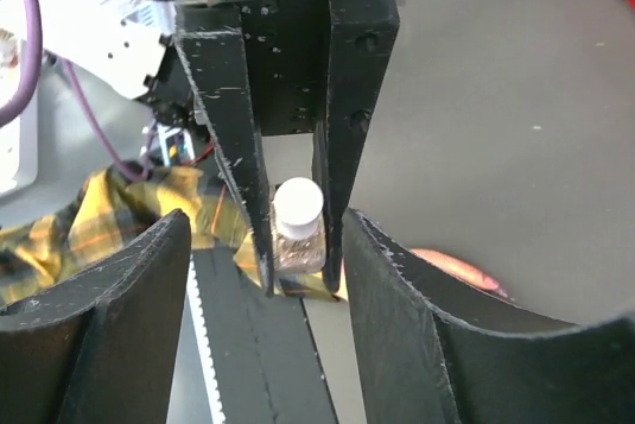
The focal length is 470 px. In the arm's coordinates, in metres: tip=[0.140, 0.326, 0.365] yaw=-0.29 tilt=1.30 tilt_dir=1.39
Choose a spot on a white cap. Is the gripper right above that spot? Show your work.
White cap: at (298, 200)
Spot straight below the gripper: (284, 231)
Offset right in the picture ≈ 0.008 m
Offset up in the picture ≈ 0.007 m
Picture right, in the arm's axes = (cos(yaw), sin(yaw)) = (cos(-0.29), sin(-0.29)) = (0.958, -0.286)
Picture up, in the arm's axes = (-sin(yaw), cos(yaw)) = (0.286, 0.958)
Move = offset right · picture right + offset up · picture up = 0.008 · (0.958, -0.286) + 0.007 · (0.286, 0.958) = (0.010, 0.004) m
Goal = tip + move = (0.140, 0.326) + (0.010, 0.004) = (0.150, 0.330) m
Distance to move = √(0.010² + 0.004²) = 0.011 m
Lined up (within 0.02 m)? 0.011 < 0.02, so yes
